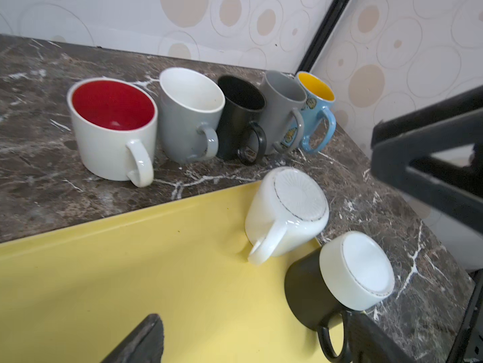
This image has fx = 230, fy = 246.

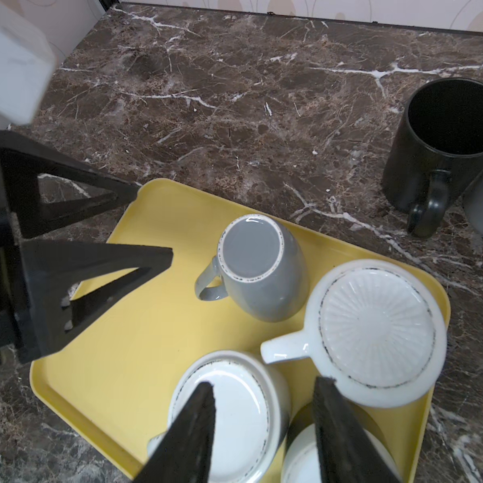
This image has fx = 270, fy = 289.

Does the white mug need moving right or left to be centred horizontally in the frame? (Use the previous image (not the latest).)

right

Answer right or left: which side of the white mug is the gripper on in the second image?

left

